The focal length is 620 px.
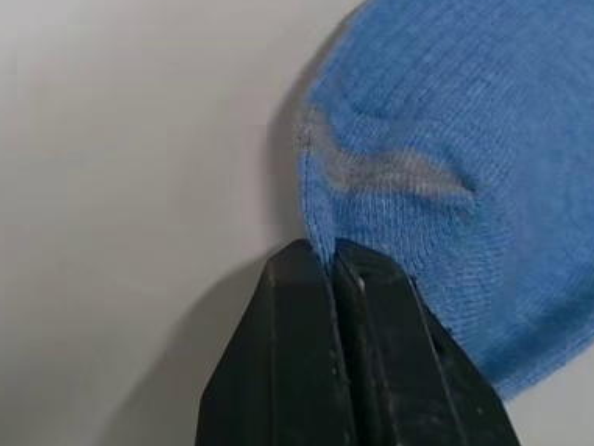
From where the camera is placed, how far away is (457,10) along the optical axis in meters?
0.115

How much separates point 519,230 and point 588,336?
2.3cm

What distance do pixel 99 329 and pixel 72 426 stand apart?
13 millimetres

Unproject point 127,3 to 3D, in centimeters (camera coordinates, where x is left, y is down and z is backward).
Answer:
(3.0, -3.8, -10.4)

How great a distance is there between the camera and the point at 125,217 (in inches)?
3.71

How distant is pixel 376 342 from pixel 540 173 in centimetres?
6.3

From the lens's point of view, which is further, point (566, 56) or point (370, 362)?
point (566, 56)

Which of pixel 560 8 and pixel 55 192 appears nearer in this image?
pixel 55 192

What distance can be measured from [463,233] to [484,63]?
0.109 feet

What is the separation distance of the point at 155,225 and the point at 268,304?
2.9cm

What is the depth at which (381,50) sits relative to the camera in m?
0.109

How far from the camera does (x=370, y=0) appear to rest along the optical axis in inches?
4.47

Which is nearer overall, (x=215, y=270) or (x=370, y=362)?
(x=370, y=362)

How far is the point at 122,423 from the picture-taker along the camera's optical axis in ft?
0.283

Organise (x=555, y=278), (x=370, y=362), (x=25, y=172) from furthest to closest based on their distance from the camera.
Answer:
(x=555, y=278)
(x=25, y=172)
(x=370, y=362)

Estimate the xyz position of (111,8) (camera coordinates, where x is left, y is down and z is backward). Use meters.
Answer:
(0.032, -0.037, -0.103)

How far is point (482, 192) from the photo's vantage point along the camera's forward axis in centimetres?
10.4

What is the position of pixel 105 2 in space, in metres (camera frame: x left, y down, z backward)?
(0.033, -0.038, -0.103)

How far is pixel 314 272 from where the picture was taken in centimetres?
8.3

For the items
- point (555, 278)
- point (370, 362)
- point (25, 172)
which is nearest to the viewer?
point (370, 362)

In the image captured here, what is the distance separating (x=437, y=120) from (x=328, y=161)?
0.81 inches

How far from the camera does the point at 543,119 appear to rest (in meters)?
0.117

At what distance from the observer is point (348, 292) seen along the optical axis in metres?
0.080
